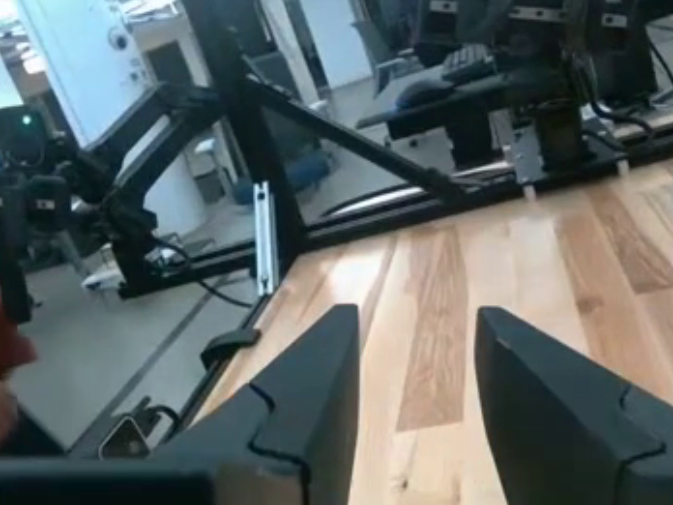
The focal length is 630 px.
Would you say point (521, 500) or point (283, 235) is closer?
point (521, 500)

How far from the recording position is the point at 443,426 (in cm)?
36.5

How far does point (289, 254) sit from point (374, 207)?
114 mm

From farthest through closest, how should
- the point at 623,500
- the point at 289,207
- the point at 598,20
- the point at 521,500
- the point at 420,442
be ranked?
1. the point at 289,207
2. the point at 598,20
3. the point at 420,442
4. the point at 521,500
5. the point at 623,500

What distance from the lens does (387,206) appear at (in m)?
0.720

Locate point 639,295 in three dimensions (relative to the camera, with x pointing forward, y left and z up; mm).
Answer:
(416, -204, -28)

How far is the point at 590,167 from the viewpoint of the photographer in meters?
0.626

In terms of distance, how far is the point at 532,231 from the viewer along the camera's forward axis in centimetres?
55.1

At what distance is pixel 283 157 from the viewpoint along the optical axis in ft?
2.724

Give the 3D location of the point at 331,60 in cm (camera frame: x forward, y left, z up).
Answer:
(391.8, 2.7, 121.8)

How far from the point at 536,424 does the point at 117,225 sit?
0.888 metres

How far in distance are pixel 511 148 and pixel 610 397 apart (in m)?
0.700

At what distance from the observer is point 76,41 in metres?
3.444

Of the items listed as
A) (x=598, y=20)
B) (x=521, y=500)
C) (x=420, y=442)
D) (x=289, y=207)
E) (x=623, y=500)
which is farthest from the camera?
(x=289, y=207)

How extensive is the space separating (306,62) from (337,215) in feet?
11.273

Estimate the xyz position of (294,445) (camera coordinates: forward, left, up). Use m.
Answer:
(0.061, 0.004, -0.018)

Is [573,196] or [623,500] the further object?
[573,196]

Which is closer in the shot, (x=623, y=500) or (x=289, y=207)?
(x=623, y=500)

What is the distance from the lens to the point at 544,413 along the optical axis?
7.5 centimetres

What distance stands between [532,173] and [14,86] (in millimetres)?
4177

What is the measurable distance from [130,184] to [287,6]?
3283 millimetres

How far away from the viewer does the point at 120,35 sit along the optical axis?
357.7 cm

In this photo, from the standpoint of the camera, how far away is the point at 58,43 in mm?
3394
